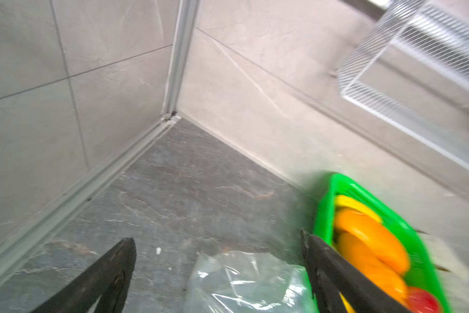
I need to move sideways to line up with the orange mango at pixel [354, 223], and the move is 0.288 m to the right.
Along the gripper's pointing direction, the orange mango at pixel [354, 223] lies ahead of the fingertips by 0.203 m.
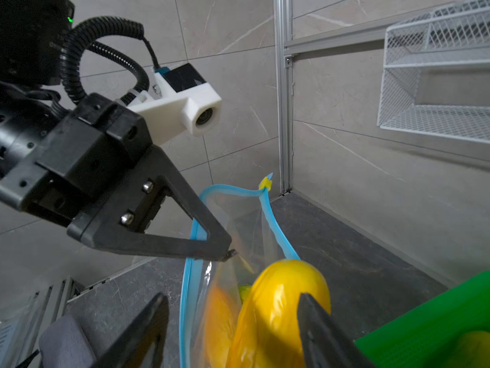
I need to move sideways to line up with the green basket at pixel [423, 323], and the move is 0.241 m to the right.
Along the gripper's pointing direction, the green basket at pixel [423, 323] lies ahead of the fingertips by 0.102 m.
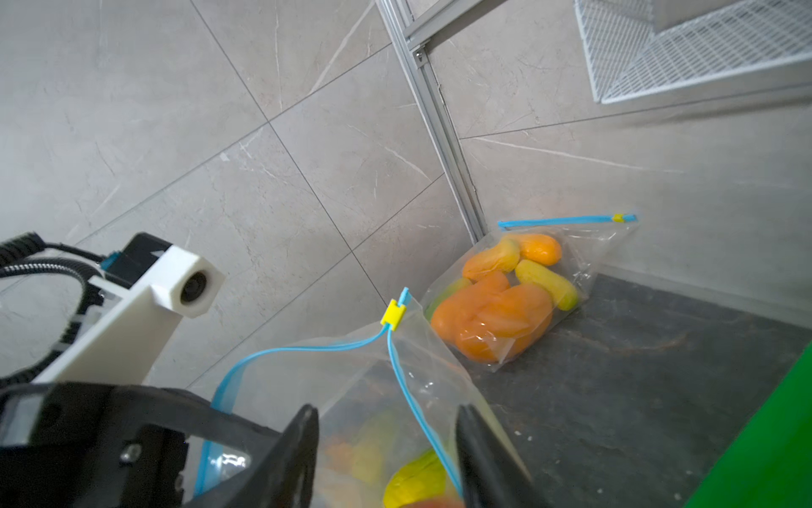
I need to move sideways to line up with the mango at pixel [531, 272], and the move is 0.225 m to the right.
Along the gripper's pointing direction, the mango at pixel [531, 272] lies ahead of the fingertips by 0.345 m.
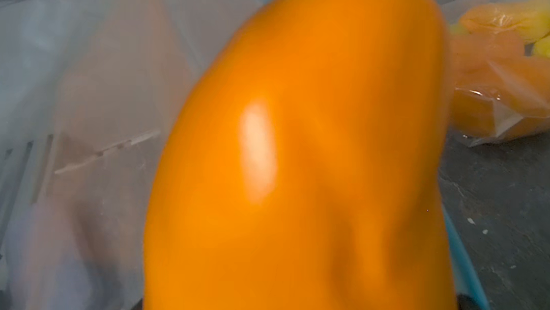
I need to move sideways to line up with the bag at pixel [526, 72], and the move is 0.201 m to the right.
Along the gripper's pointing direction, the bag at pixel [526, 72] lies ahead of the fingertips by 0.249 m.
